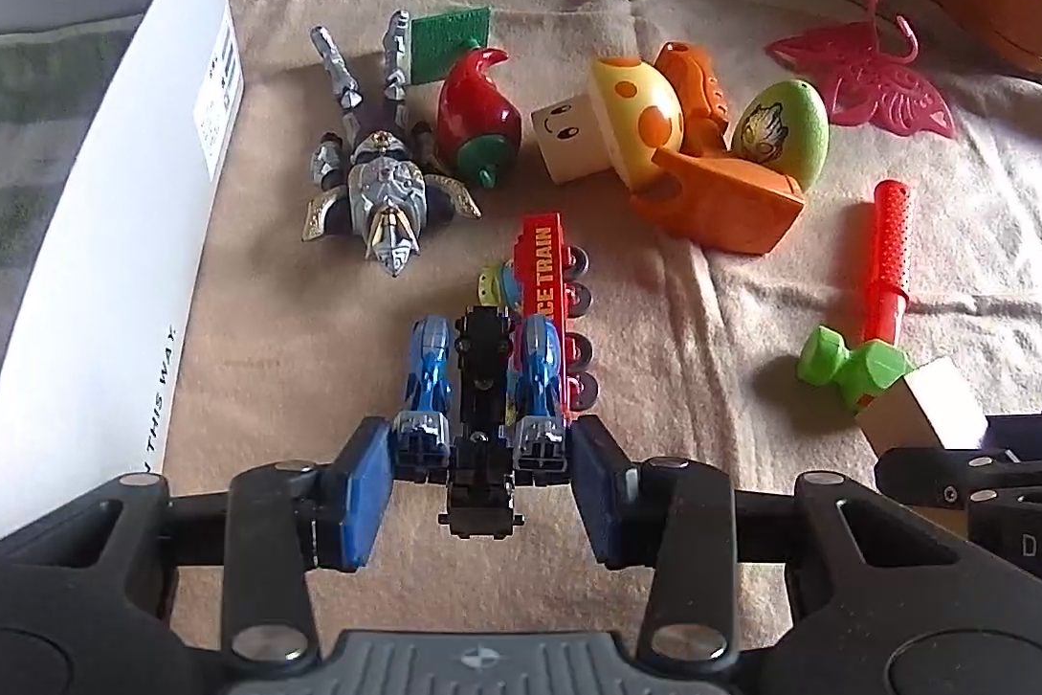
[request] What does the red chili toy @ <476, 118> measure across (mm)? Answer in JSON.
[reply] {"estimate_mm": 40}
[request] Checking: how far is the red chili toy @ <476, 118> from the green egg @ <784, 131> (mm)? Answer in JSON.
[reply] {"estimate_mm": 144}
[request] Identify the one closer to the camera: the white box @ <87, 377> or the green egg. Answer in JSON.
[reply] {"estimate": "white box"}
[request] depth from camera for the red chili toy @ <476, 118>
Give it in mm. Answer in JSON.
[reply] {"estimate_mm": 326}
